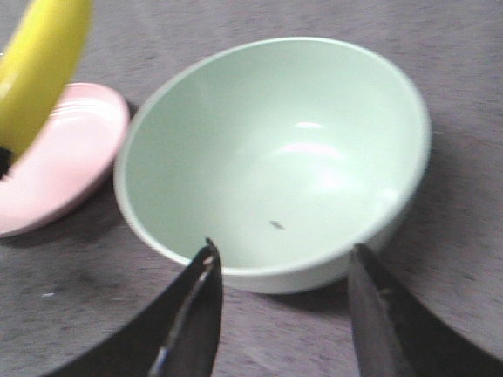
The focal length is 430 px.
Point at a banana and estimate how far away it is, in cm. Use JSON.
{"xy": [44, 50], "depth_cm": 27.3}
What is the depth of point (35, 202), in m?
0.405
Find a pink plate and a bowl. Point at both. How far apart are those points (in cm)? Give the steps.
Pink plate: at (68, 161), depth ≈ 43.5 cm
Bowl: at (283, 149), depth ≈ 36.4 cm
Difference in the image plane ≈ 21.8 cm
Depth difference = 43.5 − 36.4 = 7.1 cm
Total distance = √(difference in the image plane² + depth difference²) = √(21.8² + 7.1²) = 22.9 cm
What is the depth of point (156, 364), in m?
0.066
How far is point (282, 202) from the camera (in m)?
0.339
